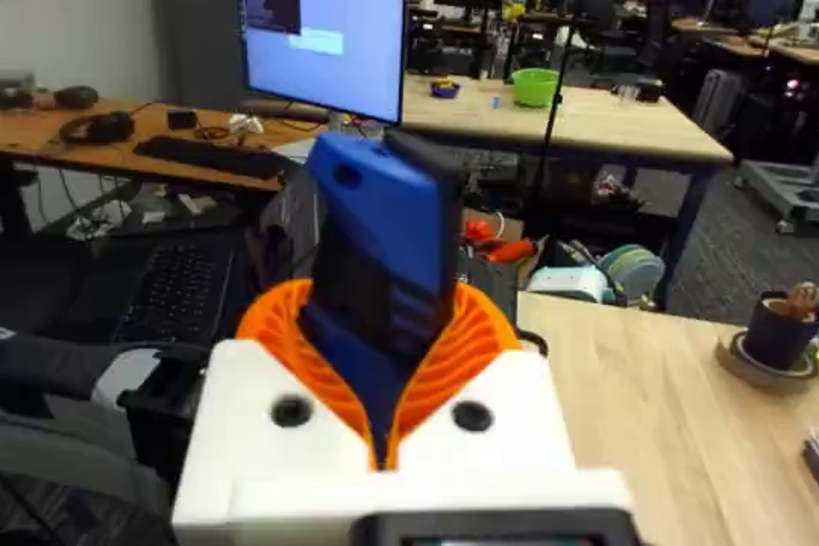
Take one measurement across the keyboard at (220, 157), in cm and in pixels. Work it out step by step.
Actual size ~ 50.0 cm
Edges: (139, 144), (286, 168)
Size in pixels = sqrt((286 - 139)**2 + (168 - 144)**2) = 149 px
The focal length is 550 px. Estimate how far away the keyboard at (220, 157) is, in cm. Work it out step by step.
Depth = focal length * actual size / size in pixels = 550 * 50.0 / 149 = 184.6 cm
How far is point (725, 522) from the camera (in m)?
0.56
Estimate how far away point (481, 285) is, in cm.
82.8
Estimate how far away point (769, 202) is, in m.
3.98
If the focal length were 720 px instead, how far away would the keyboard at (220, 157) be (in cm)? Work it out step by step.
Depth = focal length * actual size / size in pixels = 720 * 50.0 / 149 = 241.6 cm
